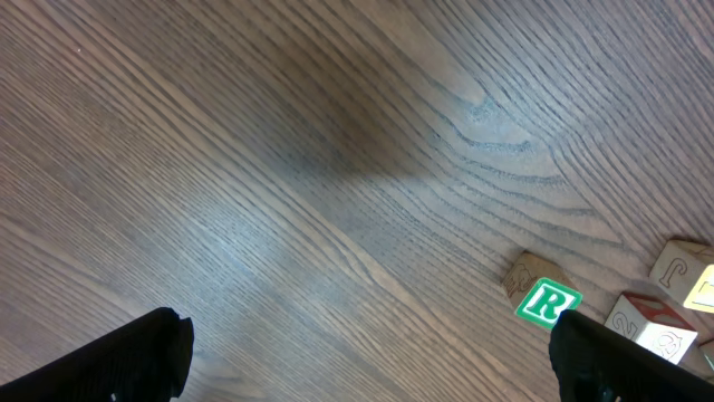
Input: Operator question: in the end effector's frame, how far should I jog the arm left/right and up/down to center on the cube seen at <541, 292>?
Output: Move 10.9 centimeters right and 7.0 centimeters down.
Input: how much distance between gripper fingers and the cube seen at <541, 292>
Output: My estimate: 16.3 centimeters.
